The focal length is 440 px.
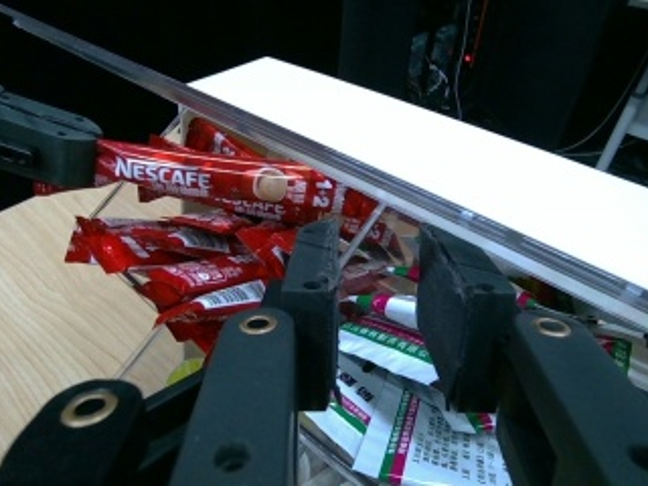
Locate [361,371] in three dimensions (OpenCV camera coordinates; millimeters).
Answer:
(15, 52, 177)

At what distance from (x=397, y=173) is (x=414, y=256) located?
43 mm

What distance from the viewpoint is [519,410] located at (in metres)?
0.070

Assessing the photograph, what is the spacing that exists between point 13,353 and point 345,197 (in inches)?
14.97

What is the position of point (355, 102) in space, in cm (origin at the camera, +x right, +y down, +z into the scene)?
(1.6, -7.1, 22.1)

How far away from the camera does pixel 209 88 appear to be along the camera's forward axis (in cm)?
23.3

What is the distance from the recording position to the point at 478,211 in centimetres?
15.6

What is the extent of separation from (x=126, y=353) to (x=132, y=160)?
11.15 inches

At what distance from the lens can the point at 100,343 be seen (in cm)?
41.9

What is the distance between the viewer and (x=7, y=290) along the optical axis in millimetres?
469

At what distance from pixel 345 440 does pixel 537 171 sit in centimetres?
12.7

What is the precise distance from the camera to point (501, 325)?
0.074 m

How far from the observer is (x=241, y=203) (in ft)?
0.633

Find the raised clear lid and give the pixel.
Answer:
(341, 160)

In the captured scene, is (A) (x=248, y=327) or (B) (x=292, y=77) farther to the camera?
(B) (x=292, y=77)

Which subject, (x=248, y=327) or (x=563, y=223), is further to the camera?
(x=563, y=223)

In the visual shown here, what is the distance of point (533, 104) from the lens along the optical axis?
1.522 metres

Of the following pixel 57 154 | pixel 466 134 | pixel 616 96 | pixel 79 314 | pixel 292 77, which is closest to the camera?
pixel 57 154
